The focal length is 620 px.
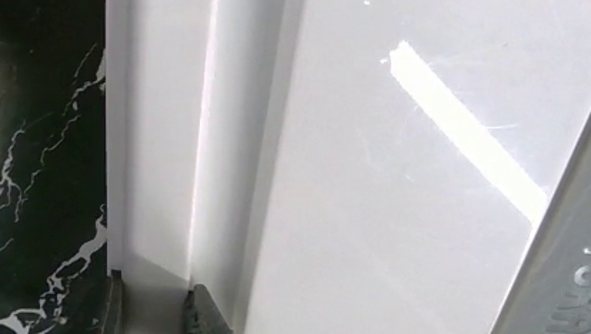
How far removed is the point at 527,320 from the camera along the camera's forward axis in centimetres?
17.8

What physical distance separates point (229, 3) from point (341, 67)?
1.12 inches

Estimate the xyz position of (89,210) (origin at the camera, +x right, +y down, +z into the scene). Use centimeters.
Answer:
(-9.1, 1.9, 26.3)

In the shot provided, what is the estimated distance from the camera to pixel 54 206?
0.254m

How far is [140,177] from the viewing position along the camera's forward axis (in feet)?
0.403

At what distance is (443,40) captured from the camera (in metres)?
0.137

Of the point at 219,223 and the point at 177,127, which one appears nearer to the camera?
the point at 177,127

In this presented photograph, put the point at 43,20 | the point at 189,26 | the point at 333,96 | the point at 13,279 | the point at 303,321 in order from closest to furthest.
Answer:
1. the point at 189,26
2. the point at 333,96
3. the point at 303,321
4. the point at 43,20
5. the point at 13,279

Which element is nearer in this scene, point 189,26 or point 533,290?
point 189,26

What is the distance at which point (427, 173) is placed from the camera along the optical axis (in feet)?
0.500

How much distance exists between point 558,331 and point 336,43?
4.15 inches

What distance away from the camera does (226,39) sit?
12.8 cm

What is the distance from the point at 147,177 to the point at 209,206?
1.12 inches

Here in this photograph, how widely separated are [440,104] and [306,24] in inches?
1.38

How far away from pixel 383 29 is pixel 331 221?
4.7 centimetres

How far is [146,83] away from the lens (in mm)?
119

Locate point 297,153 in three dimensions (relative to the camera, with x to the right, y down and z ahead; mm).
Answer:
(0, -3, 145)

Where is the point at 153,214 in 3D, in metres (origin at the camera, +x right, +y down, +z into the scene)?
(-0.030, 0.010, 0.126)

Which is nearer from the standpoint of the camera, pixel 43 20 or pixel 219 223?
pixel 219 223

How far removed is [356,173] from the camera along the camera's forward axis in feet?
0.491

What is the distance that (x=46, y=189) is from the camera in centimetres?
24.8

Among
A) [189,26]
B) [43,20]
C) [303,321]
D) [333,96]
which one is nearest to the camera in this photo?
[189,26]

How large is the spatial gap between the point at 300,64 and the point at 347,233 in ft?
0.149
